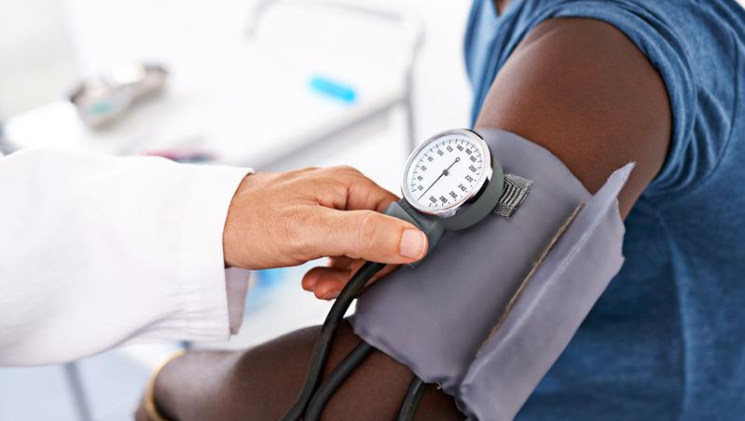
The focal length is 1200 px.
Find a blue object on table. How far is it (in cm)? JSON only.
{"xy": [333, 88], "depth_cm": 147.9}
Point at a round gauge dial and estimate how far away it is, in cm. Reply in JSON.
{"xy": [447, 171], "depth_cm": 74.9}
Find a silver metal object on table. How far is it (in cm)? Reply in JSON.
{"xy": [117, 91], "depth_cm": 148.0}
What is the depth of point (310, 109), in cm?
144.4
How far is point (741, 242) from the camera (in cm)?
85.6
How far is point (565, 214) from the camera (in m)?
0.731
